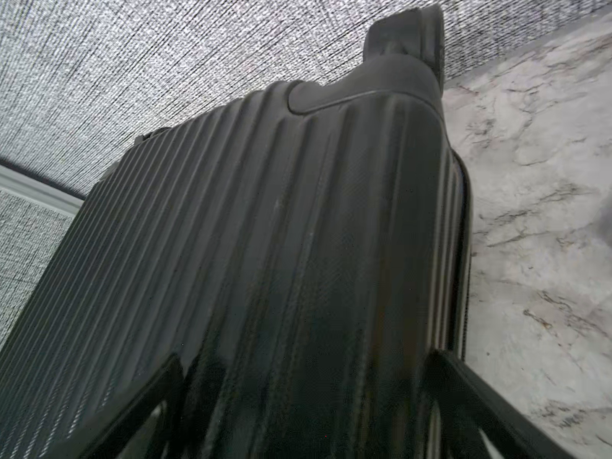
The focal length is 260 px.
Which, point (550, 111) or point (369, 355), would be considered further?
point (550, 111)

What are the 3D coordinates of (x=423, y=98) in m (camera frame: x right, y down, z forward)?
(0.050, -0.052, 0.107)

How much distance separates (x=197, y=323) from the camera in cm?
10.9

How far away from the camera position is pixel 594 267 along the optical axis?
199mm

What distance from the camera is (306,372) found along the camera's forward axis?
8.0 centimetres

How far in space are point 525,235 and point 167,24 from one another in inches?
18.36

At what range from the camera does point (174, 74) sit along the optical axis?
0.39 meters

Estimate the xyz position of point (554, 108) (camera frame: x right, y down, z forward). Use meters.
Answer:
(0.253, -0.115, 0.255)

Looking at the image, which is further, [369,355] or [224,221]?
[224,221]

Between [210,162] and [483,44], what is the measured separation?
0.35 meters

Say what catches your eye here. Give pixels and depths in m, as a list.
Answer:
- suitcase [269,238]: 0.106 m

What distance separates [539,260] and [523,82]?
0.20 metres

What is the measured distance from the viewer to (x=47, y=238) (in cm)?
66.1

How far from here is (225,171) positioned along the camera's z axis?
146mm

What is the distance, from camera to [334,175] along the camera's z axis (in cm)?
10.3

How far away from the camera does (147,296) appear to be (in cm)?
14.2

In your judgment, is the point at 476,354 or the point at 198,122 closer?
the point at 198,122
